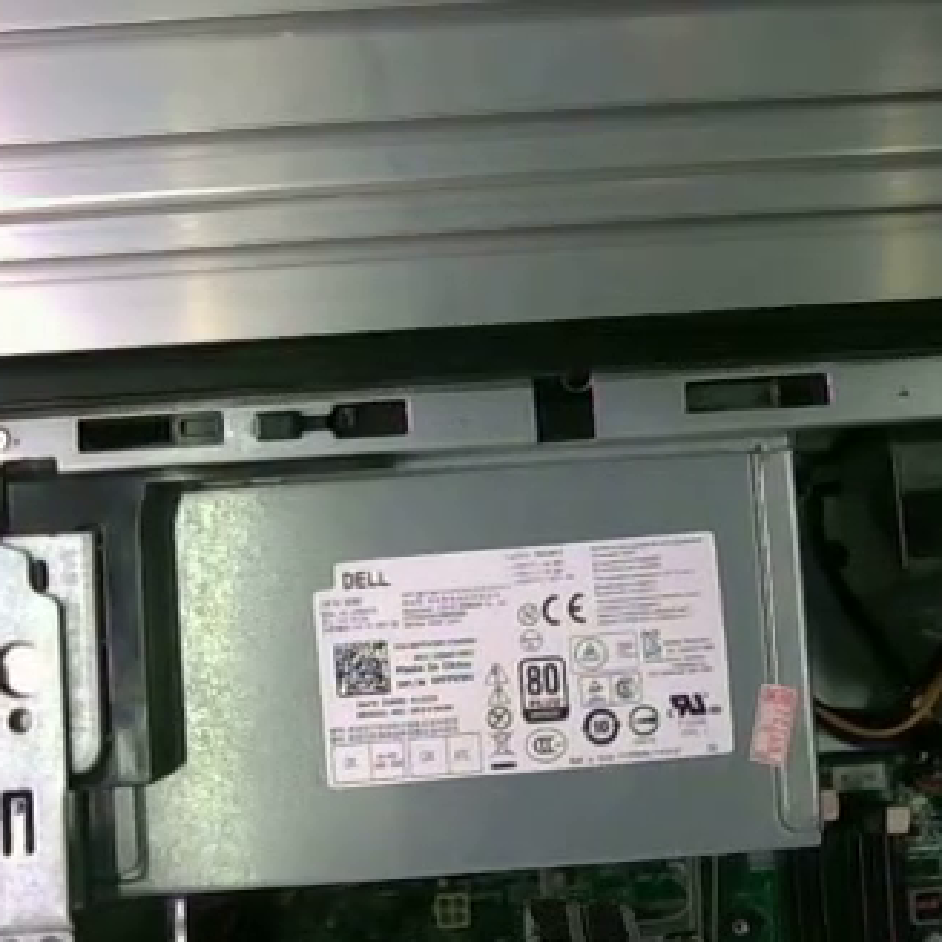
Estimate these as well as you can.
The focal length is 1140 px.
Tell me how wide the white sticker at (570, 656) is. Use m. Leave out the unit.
0.042
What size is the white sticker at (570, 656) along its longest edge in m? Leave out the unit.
0.078
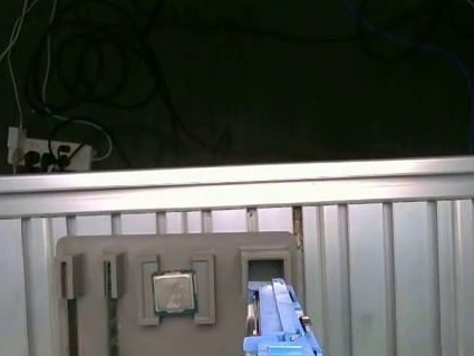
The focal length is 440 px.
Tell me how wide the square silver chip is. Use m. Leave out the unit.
0.034
